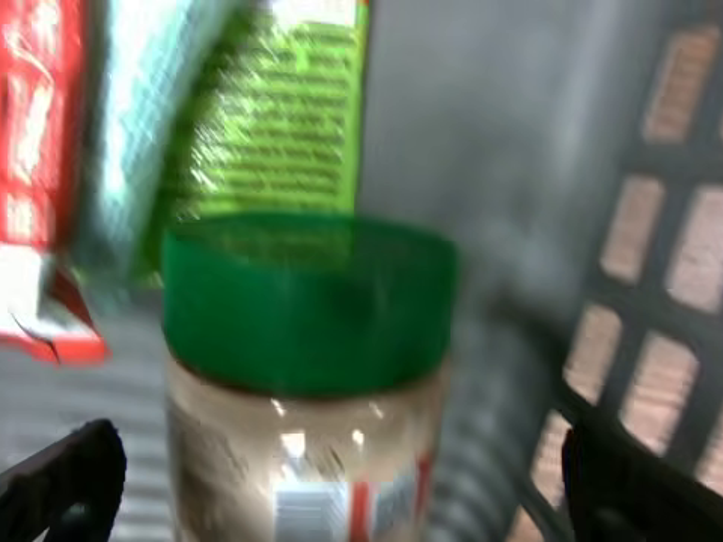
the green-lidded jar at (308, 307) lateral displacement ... Left by 0.6 cm.
